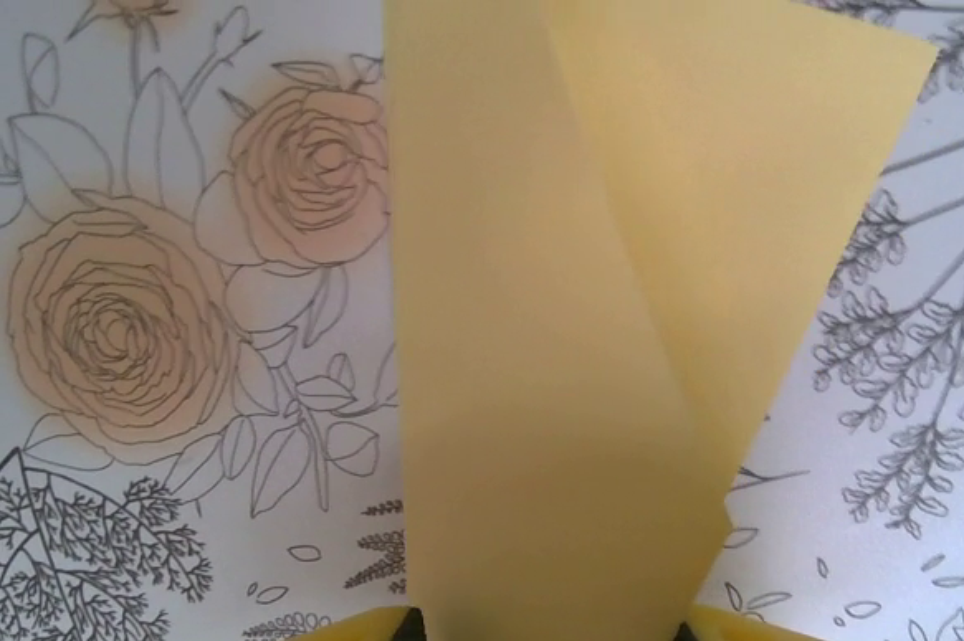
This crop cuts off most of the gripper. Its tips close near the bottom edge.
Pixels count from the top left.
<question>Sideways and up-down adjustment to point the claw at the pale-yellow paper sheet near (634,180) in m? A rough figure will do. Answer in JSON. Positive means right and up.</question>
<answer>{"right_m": 0.01, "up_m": 0.06}</answer>
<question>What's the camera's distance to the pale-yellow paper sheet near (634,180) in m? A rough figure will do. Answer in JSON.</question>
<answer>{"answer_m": 0.09}</answer>
